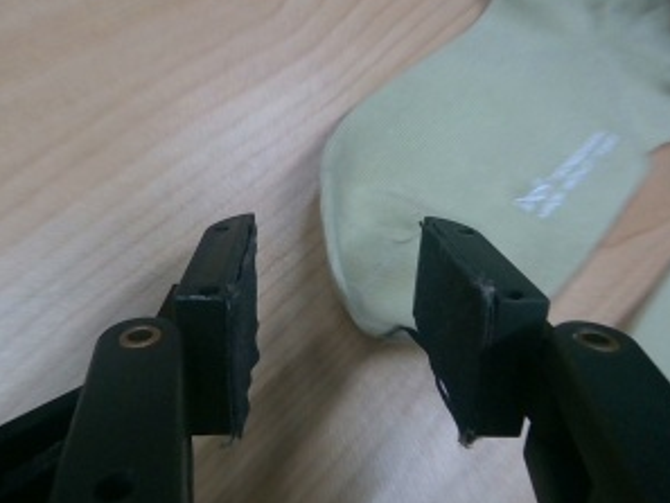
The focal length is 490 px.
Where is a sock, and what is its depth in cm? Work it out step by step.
Pixel: (501, 140)
Edges: (429, 58), (594, 244)
Apparent size = sqrt((594 - 429)^2 + (244 - 58)^2) = 249 px
Real size ≈ 8.1 cm
Depth = focal length * real size / apparent size = 490 * 8.1 / 249 = 15.9 cm
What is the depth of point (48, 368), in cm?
10.9
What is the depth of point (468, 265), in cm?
8.0
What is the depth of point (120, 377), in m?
0.06
